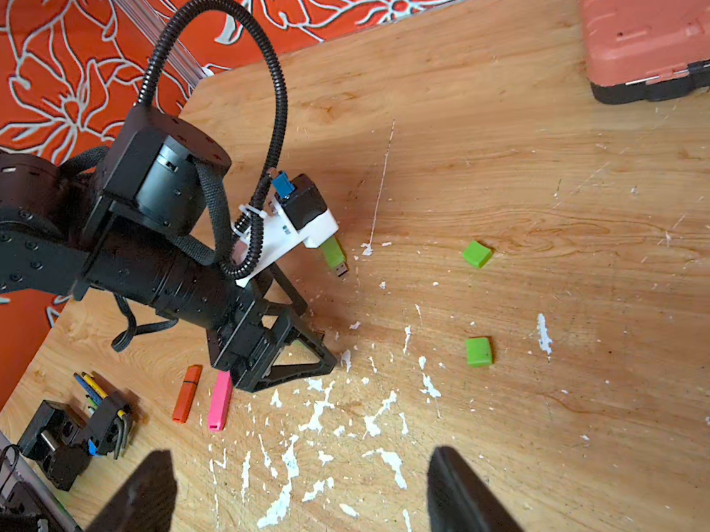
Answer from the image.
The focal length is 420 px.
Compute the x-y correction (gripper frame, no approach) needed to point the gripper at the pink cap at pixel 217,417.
left 8.7 cm, down 24.9 cm

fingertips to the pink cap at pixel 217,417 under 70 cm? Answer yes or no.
yes

